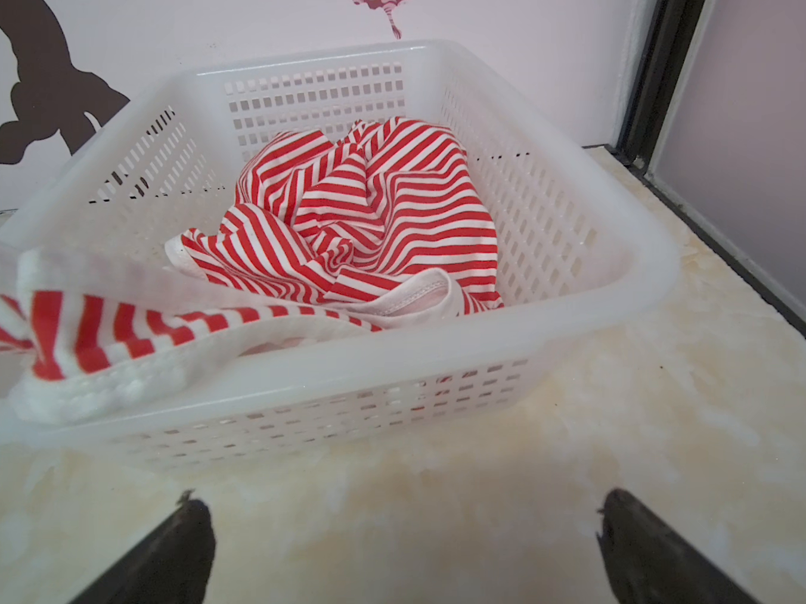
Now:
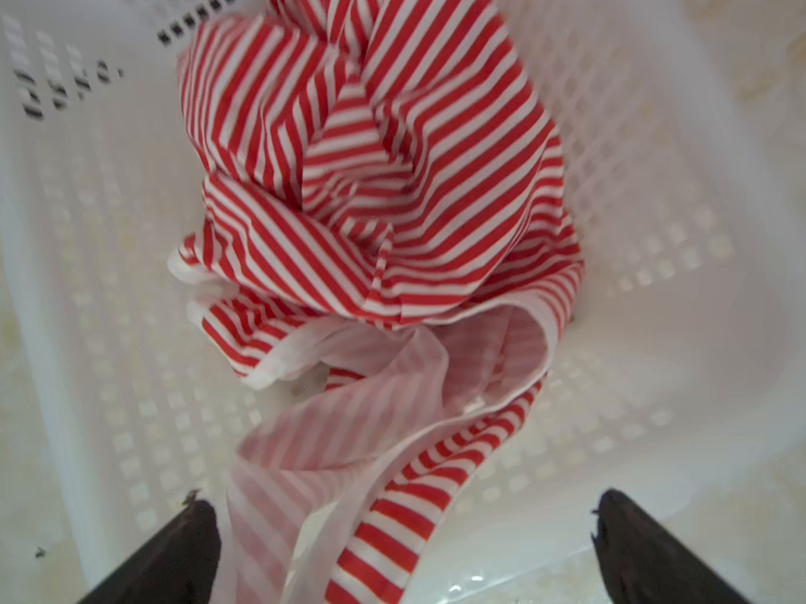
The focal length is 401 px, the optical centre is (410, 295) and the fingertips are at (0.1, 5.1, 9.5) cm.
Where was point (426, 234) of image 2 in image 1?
[377, 241]
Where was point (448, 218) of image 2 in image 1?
[396, 232]
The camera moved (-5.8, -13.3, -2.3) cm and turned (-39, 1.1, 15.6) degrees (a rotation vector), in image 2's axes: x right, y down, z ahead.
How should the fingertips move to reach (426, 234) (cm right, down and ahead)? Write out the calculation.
Match in image 1: (377, 241)
Lens distortion: small
Without the rotation = (377, 241) rotated by (39, -1.1, -15.6) degrees = (285, -105)
Shift in y = -105 − 234 = -339 px
Pixels from centre = -105 − 295 = -400 px
Depth = (focal length × move down − pixels from centre × move ahead) ÷ shift = (401 × (-13.3) − (-400) × (-2.3)) ÷ (-339) = (-5333.3 − 920) ÷ (-339) = -6253.3 ÷ (-339) = 18.4 cm
Right of the camera ≈ 0.7 cm
Down from the camera ≈ -2.6 cm
From the fingertips = (right, down, depth) − fingertips = (0.7, -2.6, 18.4) − (0.1, 5.1, 9.5) = (0.6, -7.7, 8.9) cm
Is that point where the fingertips would close? no
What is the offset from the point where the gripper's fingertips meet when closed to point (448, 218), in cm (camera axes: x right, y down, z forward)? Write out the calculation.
Match in image 1: (396, 232)
Lens distortion: small
Without the rotation = (396, 232) rotated by (39, -1.1, -15.6) degrees = (306, -132)
Shift in y = -132 − 218 = -350 px
Pixels from centre = -132 − 295 = -427 px
Depth = (focal length × move down − pixels from centre × move ahead) ÷ shift = (401 × (-13.3) − (-427) × (-2.3)) ÷ (-350) = (-5333.3 − 982.1) ÷ (-350) = -6315.4 ÷ (-350) = 18.0 cm
Right of the camera ≈ 1.7 cm
Down from the camera ≈ -3.2 cm
From the fingertips = (right, down, depth) − fingertips = (1.7, -3.2, 18.0) − (0.1, 5.1, 9.5) = (1.6, -8.3, 8.5) cm
Is that point where the fingertips would close? no
